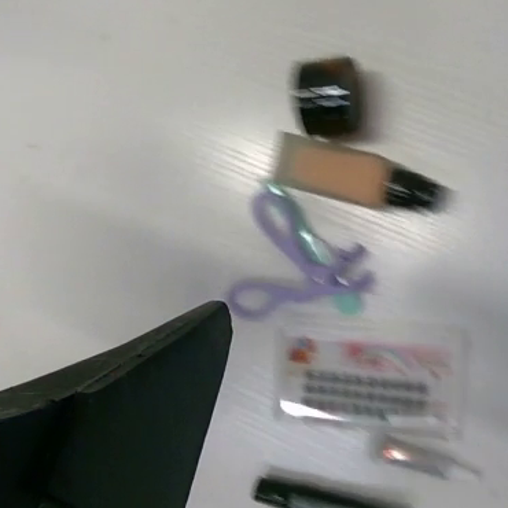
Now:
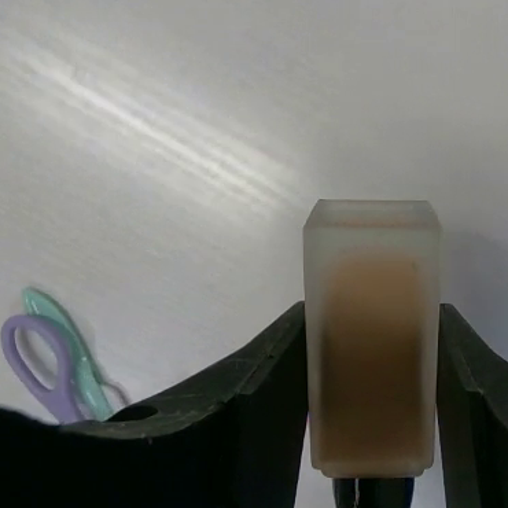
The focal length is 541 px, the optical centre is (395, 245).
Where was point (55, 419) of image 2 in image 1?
[288, 265]
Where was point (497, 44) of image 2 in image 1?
out of view
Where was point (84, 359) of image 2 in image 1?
[301, 221]
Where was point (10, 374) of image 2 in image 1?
[259, 237]
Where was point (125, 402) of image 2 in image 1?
[329, 248]
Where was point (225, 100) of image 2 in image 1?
[368, 33]
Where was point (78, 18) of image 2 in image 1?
[276, 6]
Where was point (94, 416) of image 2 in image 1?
[311, 259]
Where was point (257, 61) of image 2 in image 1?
[384, 2]
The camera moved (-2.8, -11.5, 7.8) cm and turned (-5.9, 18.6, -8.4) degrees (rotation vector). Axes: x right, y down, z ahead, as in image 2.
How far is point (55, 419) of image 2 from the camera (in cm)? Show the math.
Match in image 1: (288, 265)
Lens distortion: small
Without the rotation = (288, 265) rotated by (5.9, -18.6, 8.4) degrees = (87, 176)
Disparity in y = 176 - 419 = -243 px
Pixels from centre = 176 - 245 = -69 px
Depth = (focal length · move down - pixels from centre · move ahead) / disparity = (541 · (-11.5) - (-69) · 7.8) / (-243) = (-6221.5 - (-538.2)) / (-243) = -5683.3 / (-243) = 23.4 cm
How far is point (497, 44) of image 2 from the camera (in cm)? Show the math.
Match in image 1: out of view, so can't triangulate
Estimated depth ≈ 23.6 cm
